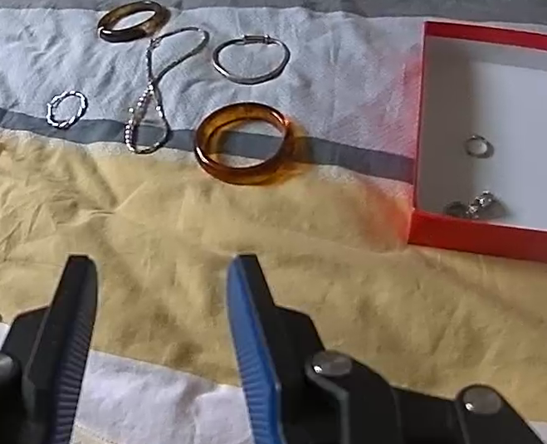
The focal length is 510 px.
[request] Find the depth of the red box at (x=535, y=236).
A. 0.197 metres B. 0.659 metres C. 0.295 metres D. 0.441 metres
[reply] C.
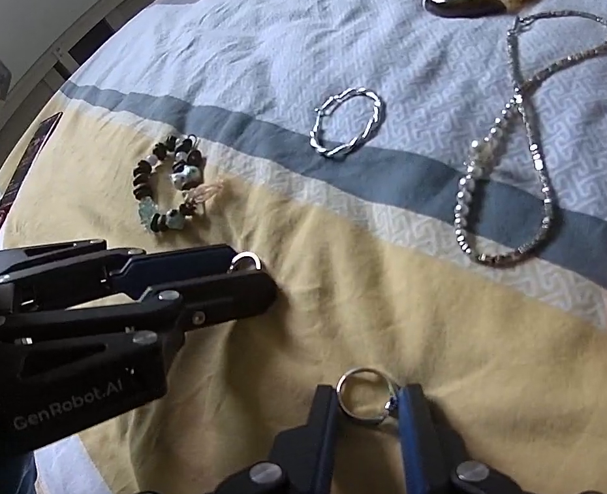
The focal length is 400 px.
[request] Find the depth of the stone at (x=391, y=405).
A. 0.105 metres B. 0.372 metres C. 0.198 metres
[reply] A.
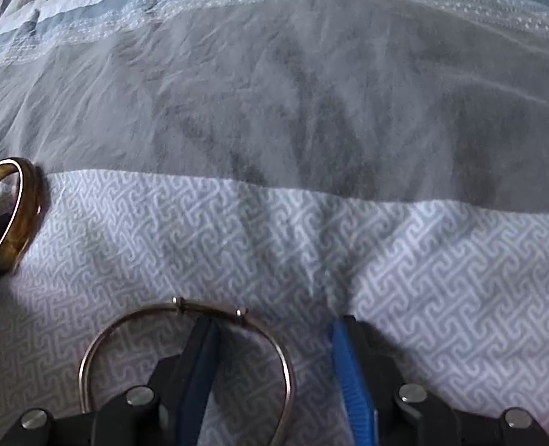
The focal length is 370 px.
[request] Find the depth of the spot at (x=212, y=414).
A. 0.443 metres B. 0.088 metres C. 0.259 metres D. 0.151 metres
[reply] B.
